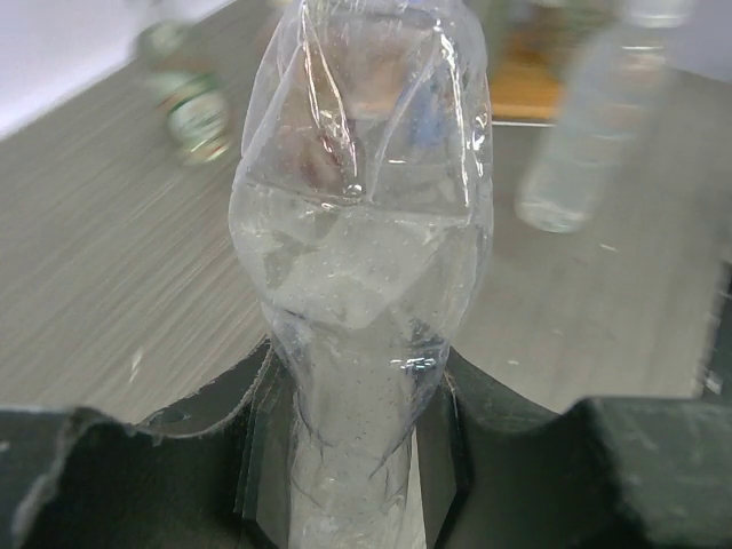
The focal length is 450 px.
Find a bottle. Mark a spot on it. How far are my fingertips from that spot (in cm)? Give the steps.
Where the fingertips would meet: pixel (356, 332), depth ≈ 14.9 cm
Bottle: pixel (621, 74), depth ≈ 29.5 cm
Forward = object depth − fingertip depth = 29.5 − 14.9 = 14.6 cm
Right of the fingertips ≈ 17.3 cm
Down from the fingertips ≈ -15.3 cm
Total distance = √(forward² + right² + down²) = √(14.6² + 17.3² + (-15.3)²) = 27.3 cm
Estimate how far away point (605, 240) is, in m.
0.42
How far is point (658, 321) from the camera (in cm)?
37.3
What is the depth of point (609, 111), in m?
0.32
